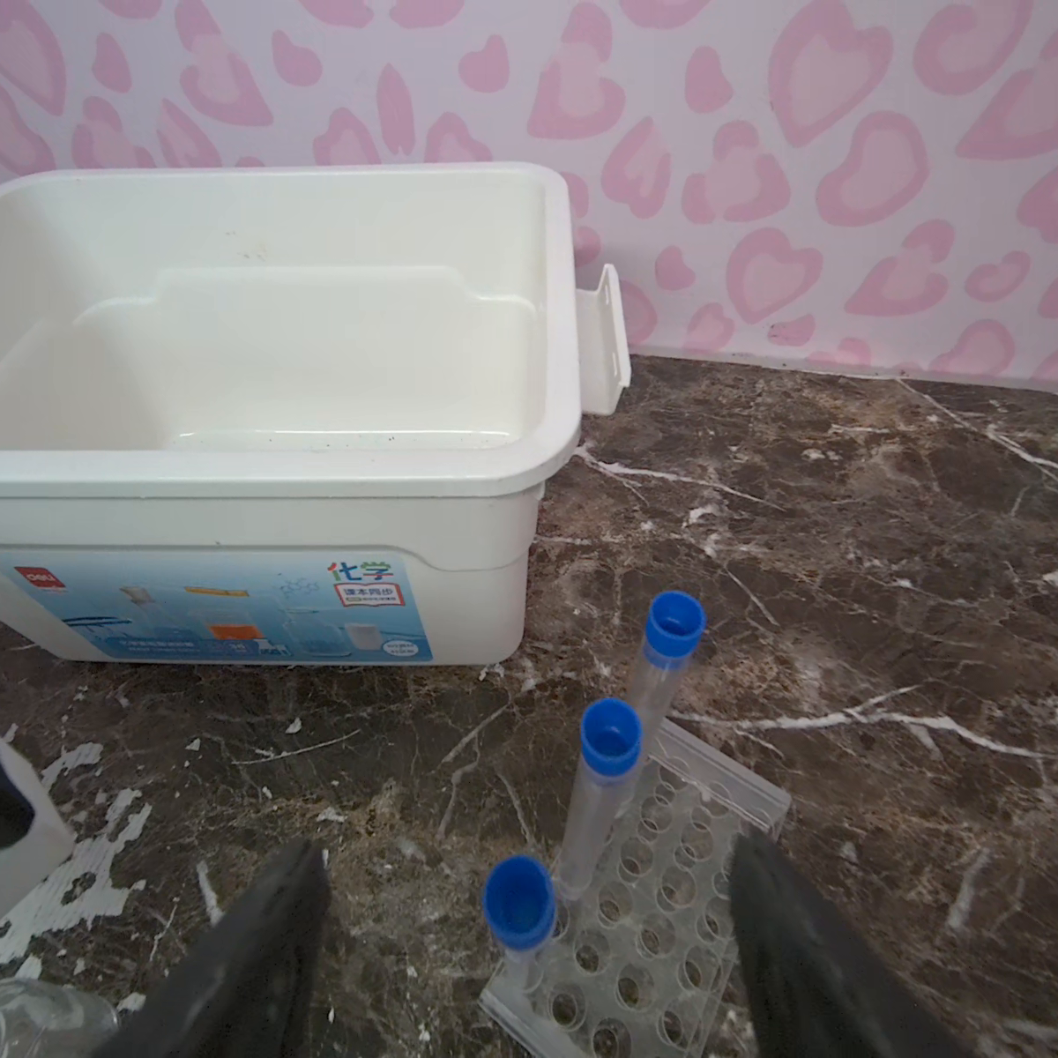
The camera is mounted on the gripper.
**Question:** For my lab report, what is the width of the blue lid at (519, 905)? Answer in inches.
**Answer:** 0.6 in

**Question:** Say which is more distant from the camera: the blue lid at (519, 905) or the large white bin at (202, 409).
**Answer:** the large white bin

